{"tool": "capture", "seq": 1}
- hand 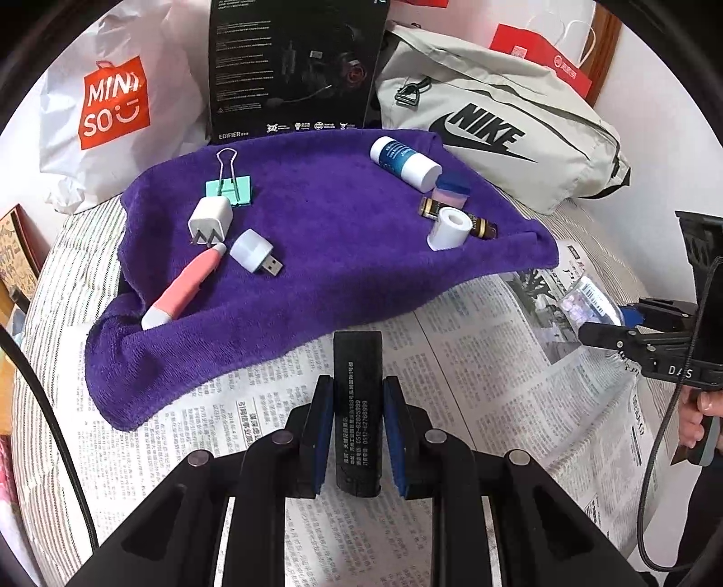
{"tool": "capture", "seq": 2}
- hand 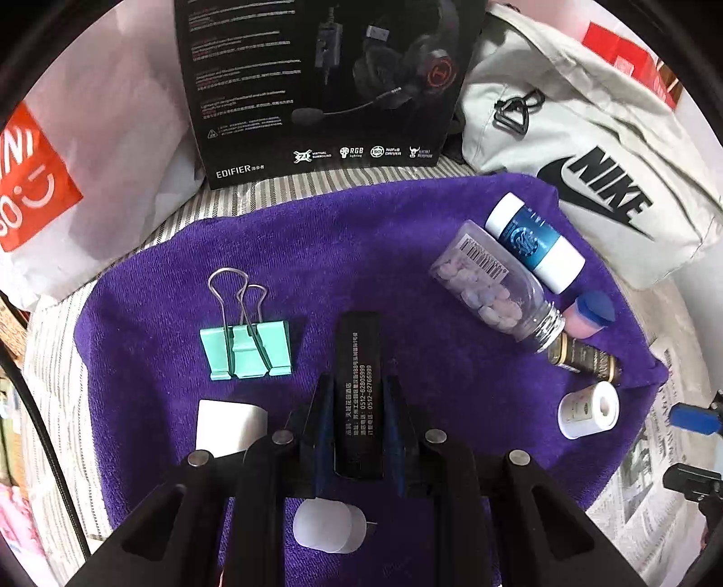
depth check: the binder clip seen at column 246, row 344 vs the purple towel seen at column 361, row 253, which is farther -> the purple towel
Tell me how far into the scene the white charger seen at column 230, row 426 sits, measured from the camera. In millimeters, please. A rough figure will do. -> about 90 mm
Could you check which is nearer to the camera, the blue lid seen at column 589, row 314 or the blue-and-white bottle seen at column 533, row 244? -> the blue lid
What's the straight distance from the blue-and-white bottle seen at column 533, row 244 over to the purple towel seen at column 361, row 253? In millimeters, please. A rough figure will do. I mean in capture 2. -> about 112 mm
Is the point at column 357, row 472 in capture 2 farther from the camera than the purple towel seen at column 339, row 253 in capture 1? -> no
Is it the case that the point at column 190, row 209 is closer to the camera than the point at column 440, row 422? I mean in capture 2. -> no
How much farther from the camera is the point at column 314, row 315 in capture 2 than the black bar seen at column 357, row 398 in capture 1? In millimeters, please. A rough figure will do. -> 31 mm
